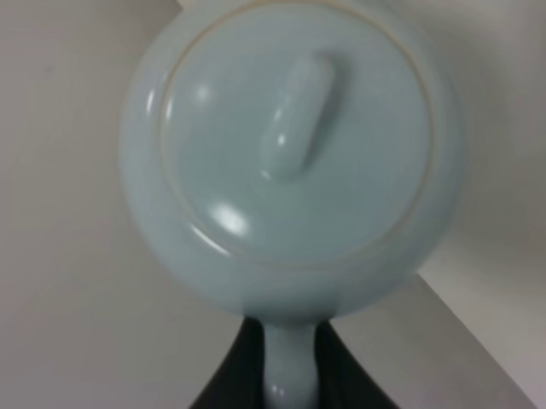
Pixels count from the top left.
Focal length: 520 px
Operator: Along the viewing direction, how far away is the spot at pixel (67,348)?
Robot: 294 millimetres
Operator: how far away is the spot at pixel (67,348) from the spot at pixel (37,104)
Robot: 147 millimetres
Operator: Is the gap between the camera and the spot at pixel (37,104) smaller than 190 millimetres? True or false?
Robot: False
Operator: Between the spot at pixel (43,326) and the spot at pixel (154,345), what's the distance?
Robot: 63 millimetres
Operator: is the spot at pixel (188,353) further away than 200 millimetres from cam
True or false?
Robot: True
Operator: Could you estimate how far the spot at pixel (43,326) is from the camera?
Robot: 296 millimetres
